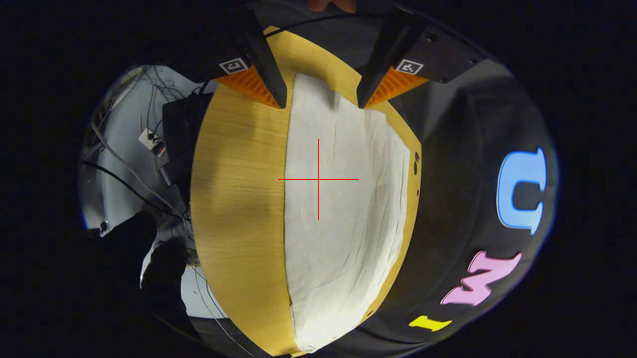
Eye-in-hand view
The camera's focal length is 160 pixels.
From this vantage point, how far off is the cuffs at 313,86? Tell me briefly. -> About 158 millimetres.
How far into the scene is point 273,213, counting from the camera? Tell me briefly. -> About 133 millimetres.
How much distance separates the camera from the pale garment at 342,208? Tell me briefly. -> Looks like 197 millimetres.
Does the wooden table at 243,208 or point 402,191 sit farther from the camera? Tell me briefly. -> It would be point 402,191.
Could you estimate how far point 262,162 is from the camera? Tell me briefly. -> Roughly 126 millimetres from the viewpoint.
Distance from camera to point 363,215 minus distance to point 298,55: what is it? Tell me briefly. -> It's 91 millimetres deeper.
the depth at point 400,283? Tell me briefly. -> Approximately 529 millimetres.
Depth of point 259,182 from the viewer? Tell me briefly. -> It's 124 millimetres away.
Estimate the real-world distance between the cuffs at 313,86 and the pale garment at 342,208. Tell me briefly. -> It comes to 173 millimetres.
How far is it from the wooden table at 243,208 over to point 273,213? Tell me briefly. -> approx 28 millimetres
